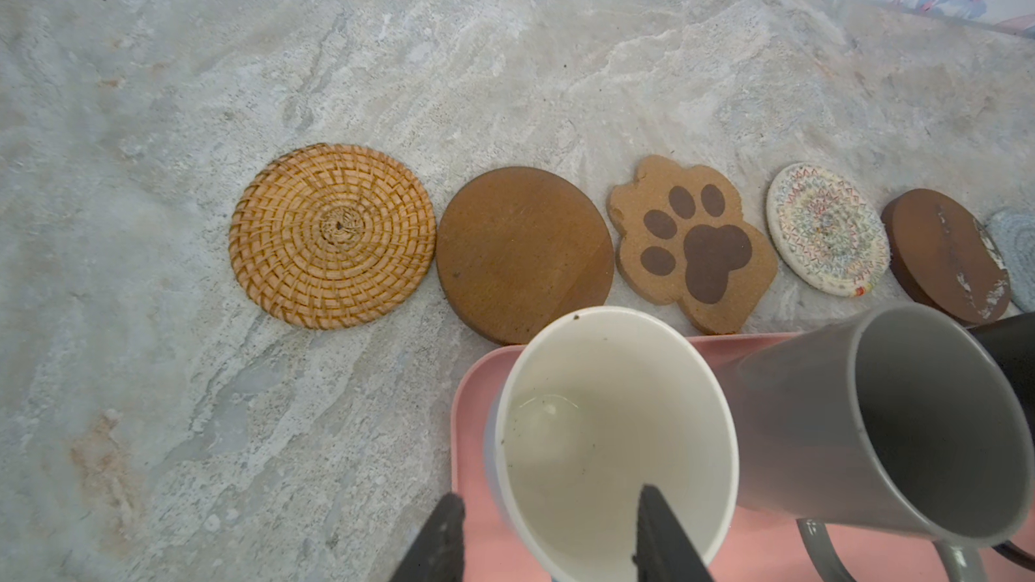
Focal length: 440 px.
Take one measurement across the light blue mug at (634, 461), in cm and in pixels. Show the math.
Real size: about 8.1 cm
Opposite edges: (509, 524), (730, 415)
Size in the image = sqrt((730 - 509)^2 + (524 - 415)^2) = 246 px
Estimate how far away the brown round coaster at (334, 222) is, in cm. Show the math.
Real size: about 10.5 cm
Opposite edges: (327, 328), (337, 144)
Size in the image = sqrt((337 - 327)^2 + (328 - 144)^2) = 184 px
Depth = focal length * real size / size in the image = 440 * 10.5 / 184 = 25.1 cm
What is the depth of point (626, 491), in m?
0.195
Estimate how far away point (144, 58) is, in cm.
26.5
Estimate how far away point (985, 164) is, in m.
0.423
